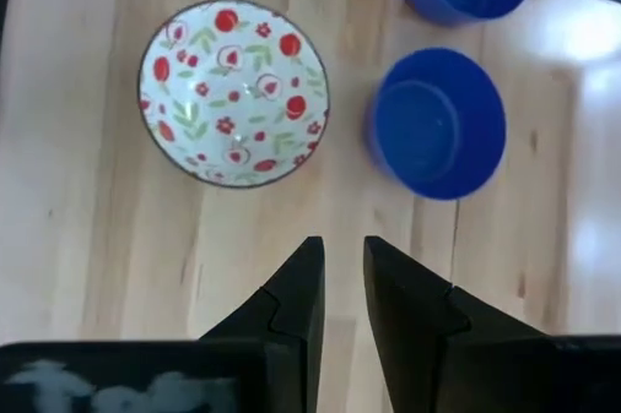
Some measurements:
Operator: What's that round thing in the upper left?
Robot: It's a white bowl decorated with red fruit, flowers and green leaves.
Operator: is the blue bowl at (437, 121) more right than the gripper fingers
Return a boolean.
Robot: True
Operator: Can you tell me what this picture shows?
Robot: A black gripper is held over a light wooden surface with a white bowl patterned in red flowers and fruit, and two blue cup-like containers, one of them cut off by the top edge.
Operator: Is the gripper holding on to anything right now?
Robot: No, its jaws are open with nothing between them.
